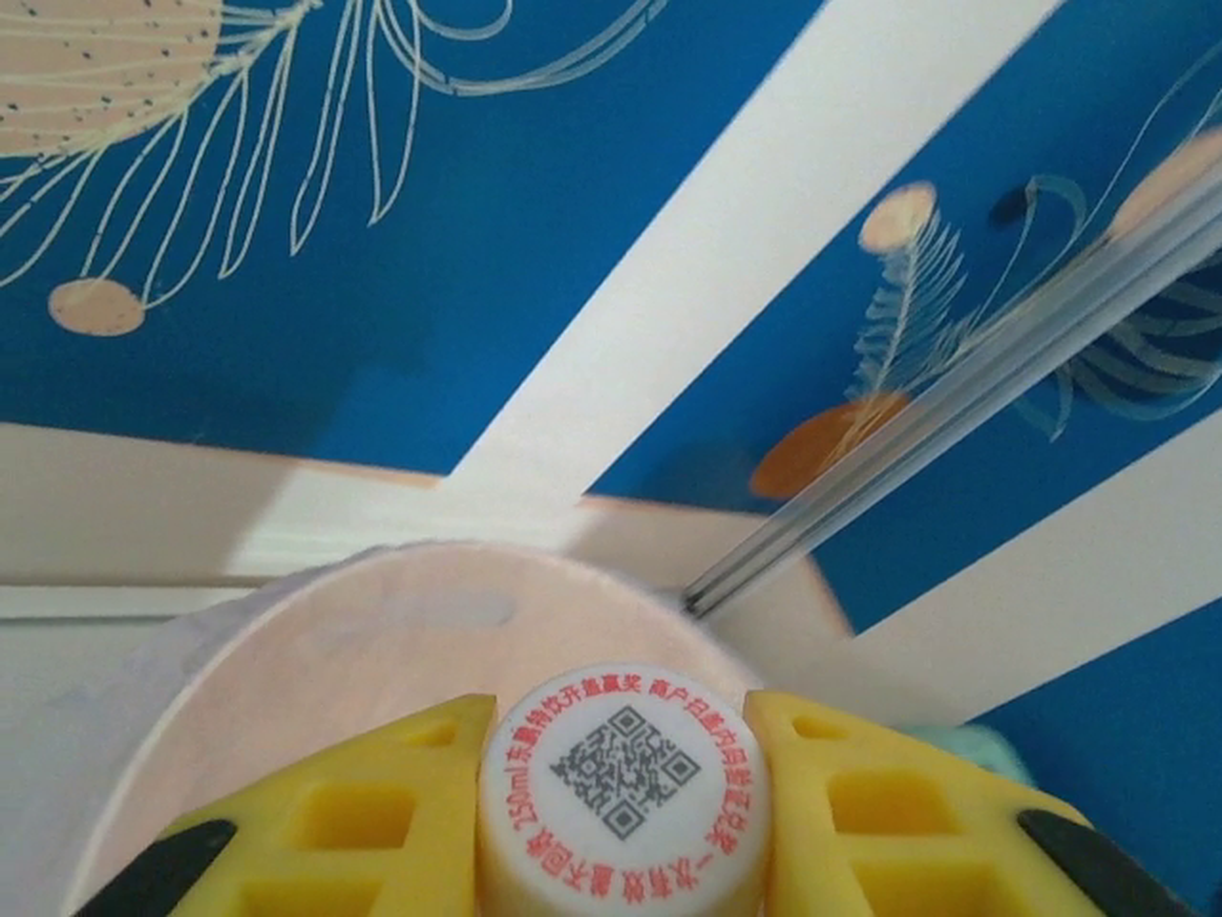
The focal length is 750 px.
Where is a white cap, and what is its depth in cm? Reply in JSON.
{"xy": [625, 801], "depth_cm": 6.9}
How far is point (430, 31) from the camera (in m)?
0.29
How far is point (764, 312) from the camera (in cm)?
50.4
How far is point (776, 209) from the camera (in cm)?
43.1
